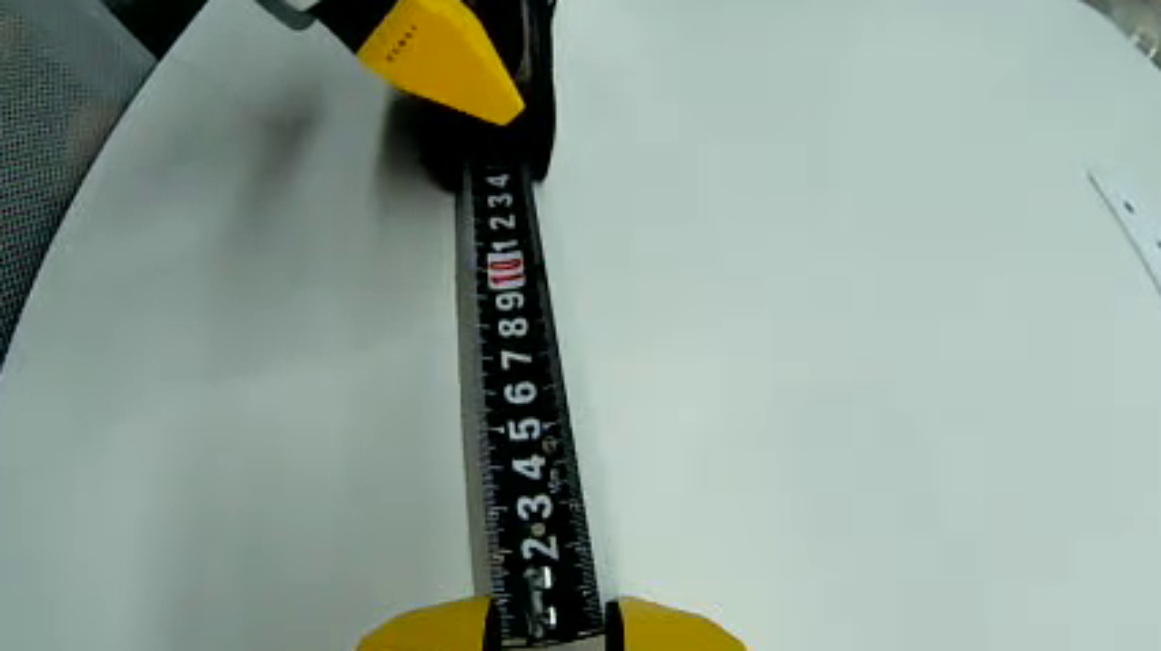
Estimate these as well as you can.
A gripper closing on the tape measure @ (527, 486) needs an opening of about 0.024m.
